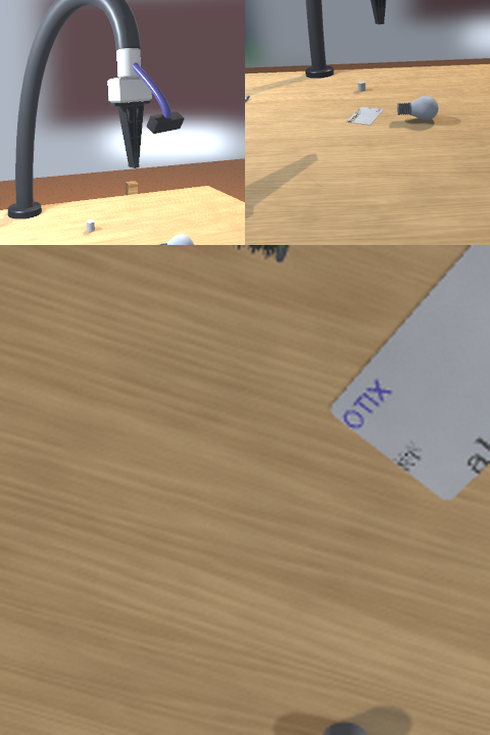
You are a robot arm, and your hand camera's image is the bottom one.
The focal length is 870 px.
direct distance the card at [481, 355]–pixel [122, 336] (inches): 4.6
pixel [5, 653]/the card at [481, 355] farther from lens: pixel [5, 653]
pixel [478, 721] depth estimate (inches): 13.6
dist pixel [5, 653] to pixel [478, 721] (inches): 7.7
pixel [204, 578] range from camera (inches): 13.1
